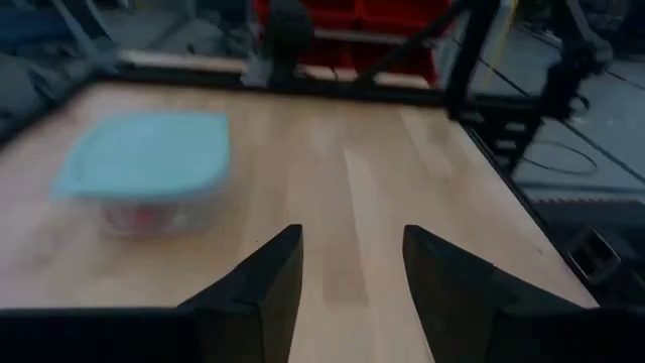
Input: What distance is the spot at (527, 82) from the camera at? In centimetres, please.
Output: 290.1 cm
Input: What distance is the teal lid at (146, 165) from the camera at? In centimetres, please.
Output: 32.8 cm
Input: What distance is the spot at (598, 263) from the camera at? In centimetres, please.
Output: 34.3 cm
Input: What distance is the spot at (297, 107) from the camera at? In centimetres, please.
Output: 63.0 cm
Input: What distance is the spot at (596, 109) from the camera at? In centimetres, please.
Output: 280.2 cm
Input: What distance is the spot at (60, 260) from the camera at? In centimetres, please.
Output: 31.1 cm
